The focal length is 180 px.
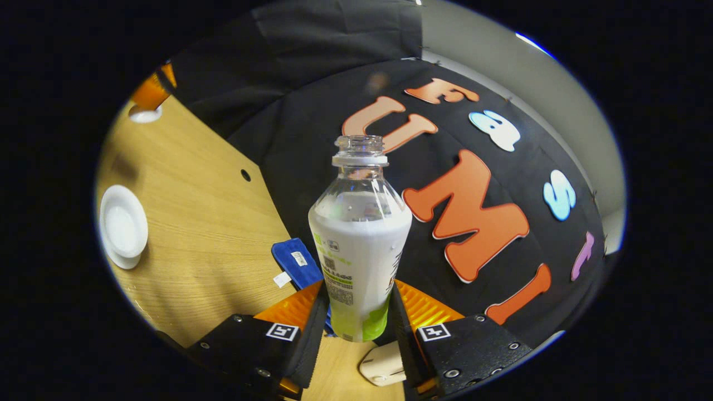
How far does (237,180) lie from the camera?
44.9cm

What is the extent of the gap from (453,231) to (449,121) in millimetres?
453

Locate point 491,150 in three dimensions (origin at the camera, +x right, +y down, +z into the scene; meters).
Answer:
(0.457, -0.215, 0.458)

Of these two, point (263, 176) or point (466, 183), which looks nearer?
point (466, 183)

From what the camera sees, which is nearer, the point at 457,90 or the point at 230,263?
the point at 230,263

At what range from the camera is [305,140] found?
0.572 m

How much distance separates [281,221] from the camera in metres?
0.563

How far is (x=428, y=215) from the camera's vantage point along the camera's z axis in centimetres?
43.0

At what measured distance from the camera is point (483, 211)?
1.291 feet

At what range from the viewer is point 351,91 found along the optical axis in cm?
60.9

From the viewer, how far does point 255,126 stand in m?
0.571

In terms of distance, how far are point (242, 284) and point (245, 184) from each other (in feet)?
1.207

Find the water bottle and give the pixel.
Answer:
[359, 234]

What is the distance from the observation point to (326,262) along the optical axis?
9.2 cm

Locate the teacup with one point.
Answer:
[123,225]

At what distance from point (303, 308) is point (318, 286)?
0.034 m

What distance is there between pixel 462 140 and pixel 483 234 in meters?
0.349

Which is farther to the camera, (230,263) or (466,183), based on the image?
(466,183)

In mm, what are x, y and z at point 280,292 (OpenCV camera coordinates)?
(-166, 211, 313)
